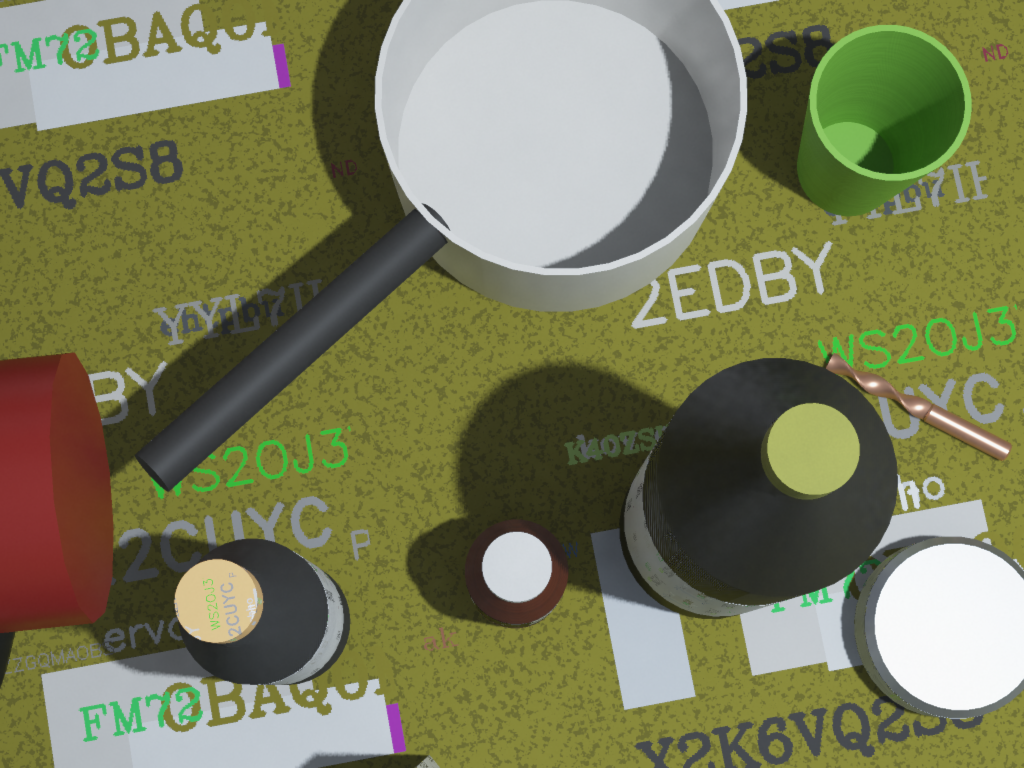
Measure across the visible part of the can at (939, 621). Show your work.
Physical span: about 8.3 cm
Edges: (939, 537), (939, 716)
Span in the image = 716 - 537 = 179 px
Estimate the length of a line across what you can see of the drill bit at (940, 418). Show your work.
Physical span: about 9.8 cm
Edges: (829, 361), (1008, 453)
Span in the image = sqrt((1008 - 829)^2 + (453 - 361)^2) = 201 px
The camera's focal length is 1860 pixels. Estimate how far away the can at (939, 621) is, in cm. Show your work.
Distance = focal length * physical span / span in the image = 1860 * 8.3 / 179 = 86.2 cm
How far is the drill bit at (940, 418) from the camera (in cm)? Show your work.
Distance = focal length * physical span / span in the image = 1860 * 9.8 / 201 = 90.7 cm
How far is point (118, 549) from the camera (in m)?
0.906
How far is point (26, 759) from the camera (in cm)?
89.0
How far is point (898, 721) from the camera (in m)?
0.895
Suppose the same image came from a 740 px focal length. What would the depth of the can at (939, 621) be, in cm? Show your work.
Distance = focal length * physical span / span in the image = 740 * 8.3 / 179 = 34.3 cm
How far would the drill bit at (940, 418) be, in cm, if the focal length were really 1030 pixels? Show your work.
Distance = focal length * physical span / span in the image = 1030 * 9.8 / 201 = 50.2 cm
